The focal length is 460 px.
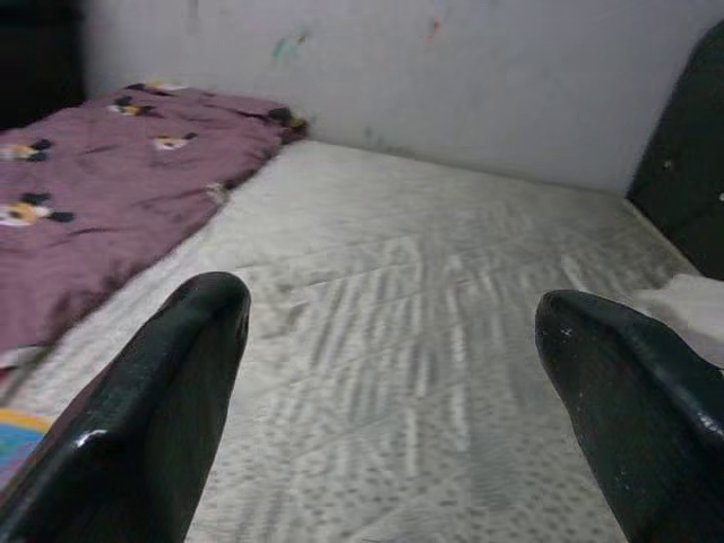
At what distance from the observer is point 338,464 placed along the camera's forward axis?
0.506m

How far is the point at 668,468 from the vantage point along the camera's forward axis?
0.063m

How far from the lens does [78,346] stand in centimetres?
60.4

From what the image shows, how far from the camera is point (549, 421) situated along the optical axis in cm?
60.4

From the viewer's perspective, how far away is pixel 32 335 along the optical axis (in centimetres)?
57.3

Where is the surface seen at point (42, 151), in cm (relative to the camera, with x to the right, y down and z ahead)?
(-75.9, -27.8, 108.5)

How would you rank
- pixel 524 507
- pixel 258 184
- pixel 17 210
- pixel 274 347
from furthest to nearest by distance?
pixel 258 184, pixel 17 210, pixel 274 347, pixel 524 507

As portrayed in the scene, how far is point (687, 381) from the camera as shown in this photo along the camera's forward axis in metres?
0.063

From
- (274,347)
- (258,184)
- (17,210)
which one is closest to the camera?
(274,347)

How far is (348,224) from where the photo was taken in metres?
1.024

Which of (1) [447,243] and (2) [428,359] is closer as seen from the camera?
(2) [428,359]

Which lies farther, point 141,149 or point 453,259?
point 141,149

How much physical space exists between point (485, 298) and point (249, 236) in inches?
18.67

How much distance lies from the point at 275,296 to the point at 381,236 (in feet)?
1.060

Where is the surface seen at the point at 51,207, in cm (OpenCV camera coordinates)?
(-59.5, -11.6, 87.4)

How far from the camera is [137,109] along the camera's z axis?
4.571 ft

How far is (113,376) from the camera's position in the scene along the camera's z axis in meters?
0.063

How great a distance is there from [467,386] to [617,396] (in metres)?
0.593

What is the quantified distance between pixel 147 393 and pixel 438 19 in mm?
1503

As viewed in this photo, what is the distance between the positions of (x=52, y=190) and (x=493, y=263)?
92.0 centimetres

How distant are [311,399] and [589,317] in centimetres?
53.2

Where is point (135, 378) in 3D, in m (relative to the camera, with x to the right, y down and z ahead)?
(-0.031, 0.015, 0.063)
